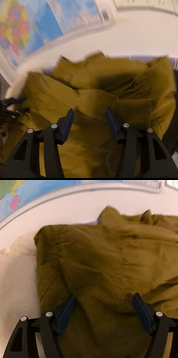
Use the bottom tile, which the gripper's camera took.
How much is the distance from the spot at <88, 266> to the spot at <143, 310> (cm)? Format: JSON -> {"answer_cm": 7.9}
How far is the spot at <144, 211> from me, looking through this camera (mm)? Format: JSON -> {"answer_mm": 226}
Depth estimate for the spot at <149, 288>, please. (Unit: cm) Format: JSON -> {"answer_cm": 11.3}
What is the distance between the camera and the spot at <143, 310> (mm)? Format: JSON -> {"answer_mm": 71}
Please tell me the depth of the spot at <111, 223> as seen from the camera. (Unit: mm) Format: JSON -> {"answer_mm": 170}
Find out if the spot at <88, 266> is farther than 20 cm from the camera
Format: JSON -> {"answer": false}
